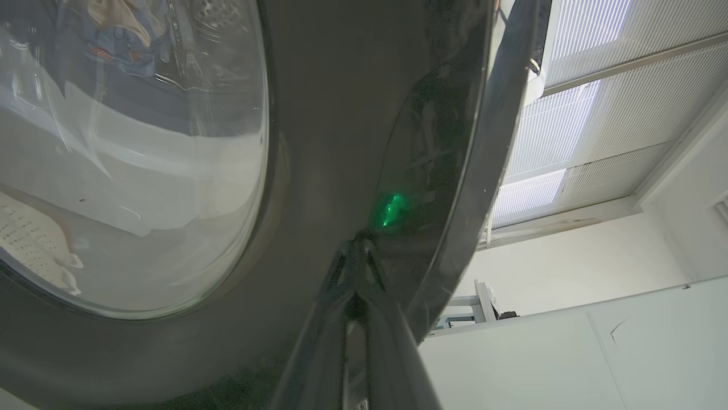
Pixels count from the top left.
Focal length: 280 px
Query: how far away is pixel 558,110 from the camera in this shot
Result: approximately 1.38 metres
Query: Range to pixel 561,244?
Result: approximately 1.76 metres
Query: How far does pixel 513,226 lie from the point of view of this shot?
Result: approximately 1.91 metres
Query: Can you tell how far pixel 629,273 is from the camera?
Result: approximately 1.56 metres
Query: Depth of pixel 566,259 from the viewer?
Result: approximately 1.72 metres
Query: What's the depth of pixel 587,339 in this frame?
Result: approximately 0.92 metres
